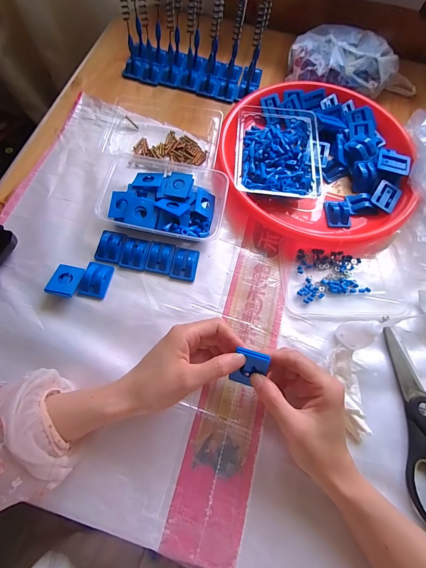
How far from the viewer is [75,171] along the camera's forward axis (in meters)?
0.42

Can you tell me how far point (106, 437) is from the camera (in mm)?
311

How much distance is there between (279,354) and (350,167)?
329 millimetres

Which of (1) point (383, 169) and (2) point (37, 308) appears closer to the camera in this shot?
(2) point (37, 308)

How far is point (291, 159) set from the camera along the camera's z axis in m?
0.44

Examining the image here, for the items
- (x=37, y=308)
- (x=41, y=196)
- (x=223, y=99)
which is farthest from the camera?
(x=223, y=99)

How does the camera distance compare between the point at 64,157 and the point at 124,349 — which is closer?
the point at 124,349

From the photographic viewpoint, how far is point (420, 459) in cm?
33.3

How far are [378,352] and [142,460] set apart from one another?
306 mm

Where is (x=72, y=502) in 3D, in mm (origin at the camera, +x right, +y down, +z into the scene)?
(-138, 211, 286)

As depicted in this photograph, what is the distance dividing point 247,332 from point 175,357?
4.57 inches

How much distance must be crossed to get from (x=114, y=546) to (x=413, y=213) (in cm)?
59.2

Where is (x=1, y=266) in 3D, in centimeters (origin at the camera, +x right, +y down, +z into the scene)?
(-27.0, -2.3, 35.4)

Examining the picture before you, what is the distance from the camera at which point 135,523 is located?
0.30 meters

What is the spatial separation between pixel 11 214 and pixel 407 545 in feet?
1.85

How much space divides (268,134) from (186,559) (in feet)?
1.75

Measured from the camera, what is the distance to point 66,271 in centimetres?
36.0

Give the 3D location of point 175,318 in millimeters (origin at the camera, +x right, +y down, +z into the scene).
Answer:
(-48, 41, 364)

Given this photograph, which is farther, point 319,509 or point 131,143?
point 131,143

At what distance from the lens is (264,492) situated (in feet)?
1.03

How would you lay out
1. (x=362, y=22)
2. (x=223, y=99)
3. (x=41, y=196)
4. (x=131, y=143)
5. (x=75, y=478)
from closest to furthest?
(x=75, y=478) < (x=41, y=196) < (x=131, y=143) < (x=223, y=99) < (x=362, y=22)

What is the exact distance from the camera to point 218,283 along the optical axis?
0.39m

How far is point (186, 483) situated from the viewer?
1.016 ft
